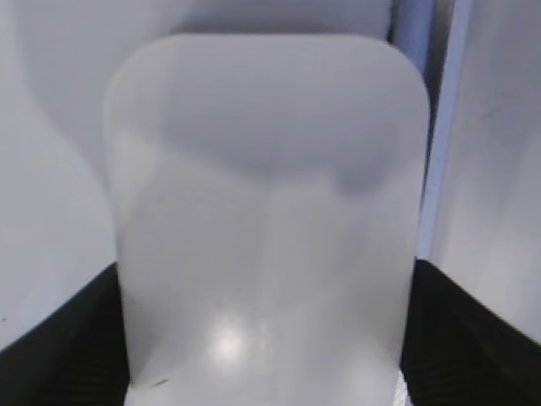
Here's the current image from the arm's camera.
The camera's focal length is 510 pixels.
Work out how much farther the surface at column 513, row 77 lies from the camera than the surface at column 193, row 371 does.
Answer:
2.7 centimetres
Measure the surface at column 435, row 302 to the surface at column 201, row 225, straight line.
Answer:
4.7 centimetres
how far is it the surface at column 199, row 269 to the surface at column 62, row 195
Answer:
4.8 centimetres
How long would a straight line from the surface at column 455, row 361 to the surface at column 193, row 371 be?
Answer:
5.3 centimetres
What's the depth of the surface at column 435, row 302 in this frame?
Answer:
9.8 centimetres
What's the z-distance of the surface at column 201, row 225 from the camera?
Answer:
10.0 centimetres
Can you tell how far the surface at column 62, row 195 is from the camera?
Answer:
12.8 centimetres
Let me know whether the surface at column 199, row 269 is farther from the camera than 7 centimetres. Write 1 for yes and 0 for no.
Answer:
1
